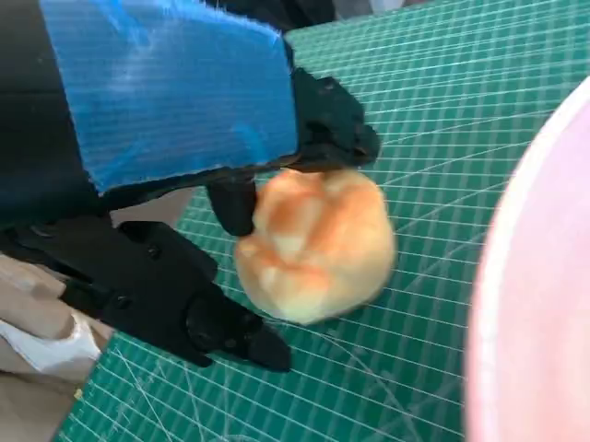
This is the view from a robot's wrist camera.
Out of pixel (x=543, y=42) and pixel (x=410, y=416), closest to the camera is pixel (x=410, y=416).
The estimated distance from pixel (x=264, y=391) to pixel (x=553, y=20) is 263 mm.
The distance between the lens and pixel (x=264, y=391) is 169 mm.
